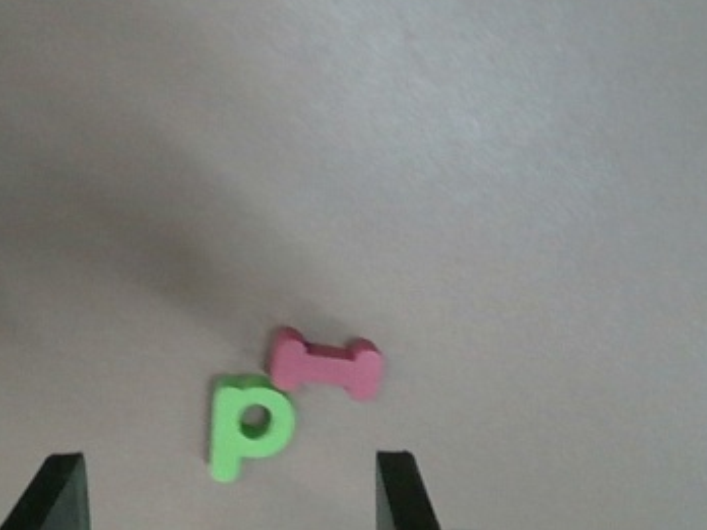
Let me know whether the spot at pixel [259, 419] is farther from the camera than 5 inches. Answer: yes
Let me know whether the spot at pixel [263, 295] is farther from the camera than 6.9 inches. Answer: yes
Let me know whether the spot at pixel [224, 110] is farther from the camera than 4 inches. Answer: yes
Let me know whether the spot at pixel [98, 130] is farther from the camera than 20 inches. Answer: no
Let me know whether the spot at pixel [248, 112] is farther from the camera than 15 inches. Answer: no
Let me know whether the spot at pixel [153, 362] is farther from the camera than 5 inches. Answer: yes
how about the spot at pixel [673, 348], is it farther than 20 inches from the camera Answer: no
